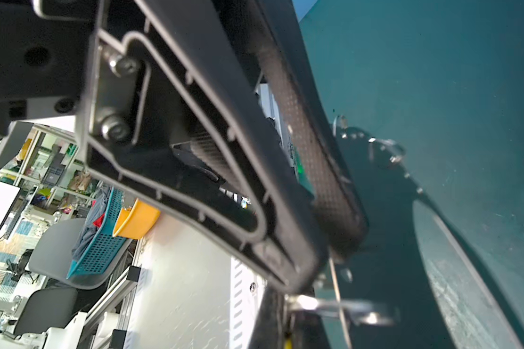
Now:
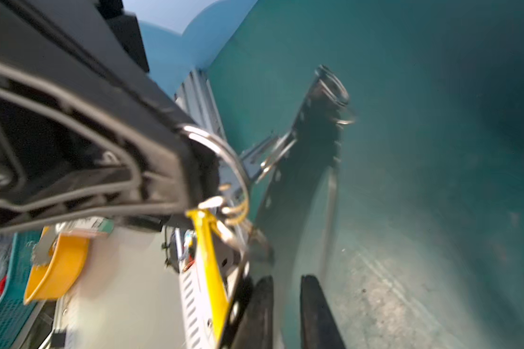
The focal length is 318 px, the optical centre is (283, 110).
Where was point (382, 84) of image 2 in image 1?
[463, 65]
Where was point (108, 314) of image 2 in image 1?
[173, 261]
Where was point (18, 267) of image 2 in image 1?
[112, 208]
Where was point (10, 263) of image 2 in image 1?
[108, 204]
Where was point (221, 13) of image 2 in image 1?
out of view
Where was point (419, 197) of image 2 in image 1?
[492, 197]
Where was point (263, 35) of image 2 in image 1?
[338, 13]
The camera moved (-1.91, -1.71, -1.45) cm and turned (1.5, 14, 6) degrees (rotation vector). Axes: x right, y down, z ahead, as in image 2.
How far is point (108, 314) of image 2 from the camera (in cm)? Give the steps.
Match in image 1: (173, 261)
Lens distortion: small, but non-square pixels can throw off triangulation
Depth by eye ≈ 54.2 cm
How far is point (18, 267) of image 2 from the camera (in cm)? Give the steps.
Match in image 1: (112, 208)
Lens distortion: small, but non-square pixels can throw off triangulation
Depth by eye ≈ 93.5 cm
